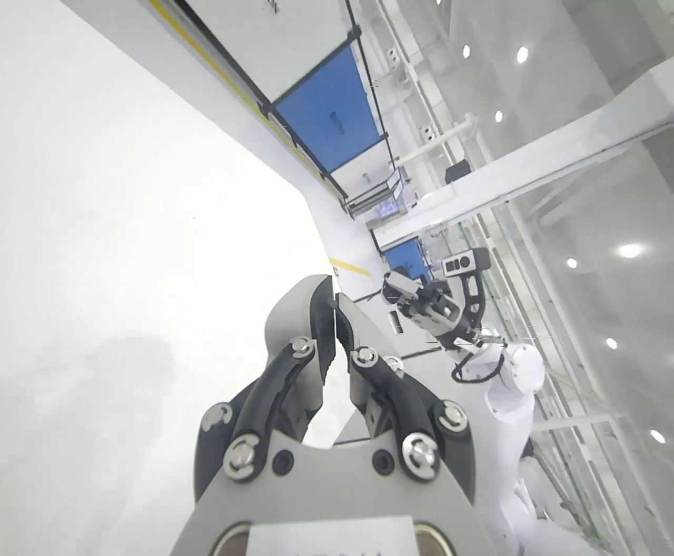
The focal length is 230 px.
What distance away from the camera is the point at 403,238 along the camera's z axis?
10.529ft

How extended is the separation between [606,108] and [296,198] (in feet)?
10.593

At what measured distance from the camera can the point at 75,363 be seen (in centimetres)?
15.7

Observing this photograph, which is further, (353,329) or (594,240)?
(594,240)

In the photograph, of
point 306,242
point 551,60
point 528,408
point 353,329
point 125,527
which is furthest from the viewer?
point 551,60

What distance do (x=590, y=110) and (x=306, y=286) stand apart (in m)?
3.829

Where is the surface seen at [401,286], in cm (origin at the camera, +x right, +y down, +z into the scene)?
(10.5, 0.8, 33.4)

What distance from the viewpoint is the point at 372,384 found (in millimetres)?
79

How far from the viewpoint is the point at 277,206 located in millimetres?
498

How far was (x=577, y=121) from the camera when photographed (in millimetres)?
2181

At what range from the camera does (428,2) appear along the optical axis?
338.6cm

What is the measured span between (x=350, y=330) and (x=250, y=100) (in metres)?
1.948

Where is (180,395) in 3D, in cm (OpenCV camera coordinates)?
(-13.3, 10.3, 21.0)

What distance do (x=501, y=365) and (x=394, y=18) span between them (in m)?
4.978

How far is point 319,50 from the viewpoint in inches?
53.25

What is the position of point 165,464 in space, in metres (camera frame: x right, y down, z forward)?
(-0.129, 0.144, 0.185)

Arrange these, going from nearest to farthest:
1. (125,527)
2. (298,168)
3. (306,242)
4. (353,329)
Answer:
(353,329) < (125,527) < (306,242) < (298,168)

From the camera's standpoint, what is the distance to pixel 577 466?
11.357 ft

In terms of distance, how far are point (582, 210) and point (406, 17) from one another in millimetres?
3645

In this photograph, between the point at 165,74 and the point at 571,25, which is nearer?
the point at 165,74

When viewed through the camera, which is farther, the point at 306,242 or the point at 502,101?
the point at 502,101

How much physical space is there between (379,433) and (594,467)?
18.458 ft

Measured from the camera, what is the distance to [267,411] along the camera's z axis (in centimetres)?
6.8
